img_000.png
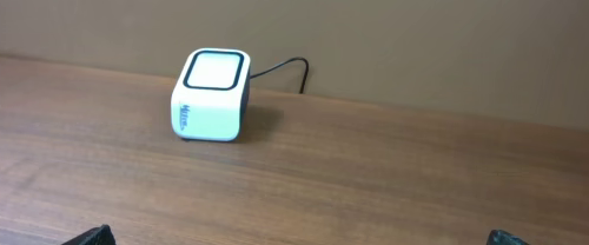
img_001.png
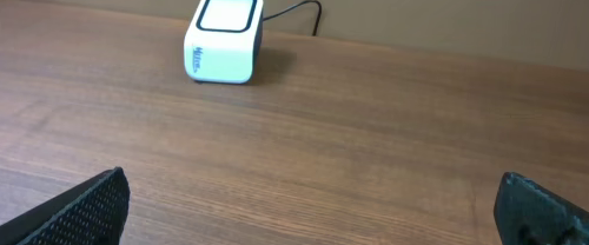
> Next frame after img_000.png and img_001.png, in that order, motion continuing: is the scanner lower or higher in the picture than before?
higher
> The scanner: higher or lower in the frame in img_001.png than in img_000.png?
higher
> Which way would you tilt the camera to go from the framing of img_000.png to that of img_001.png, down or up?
down
